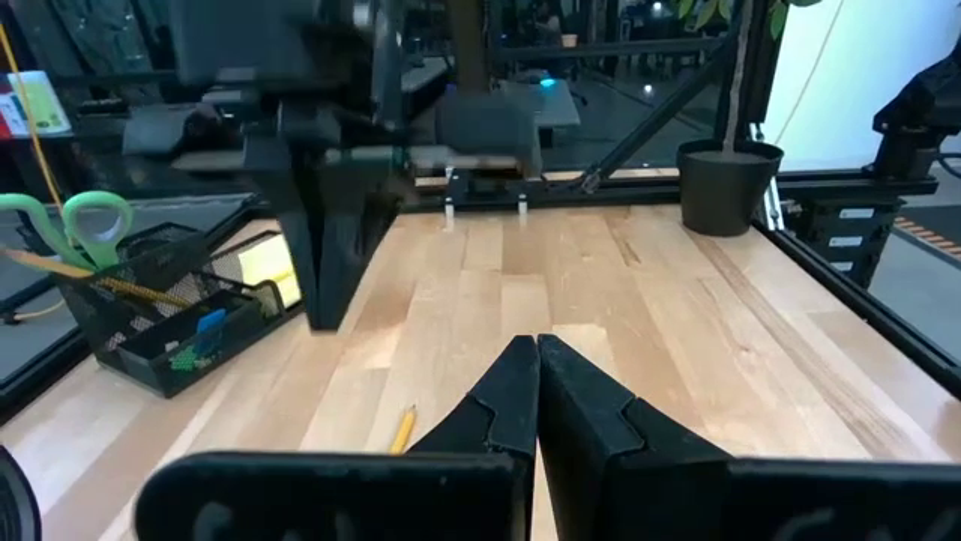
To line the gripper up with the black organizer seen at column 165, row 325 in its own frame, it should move 29.6 centimeters left and 13.3 centimeters down.
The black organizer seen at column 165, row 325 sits 43.6 centimeters from the gripper's fingertips.
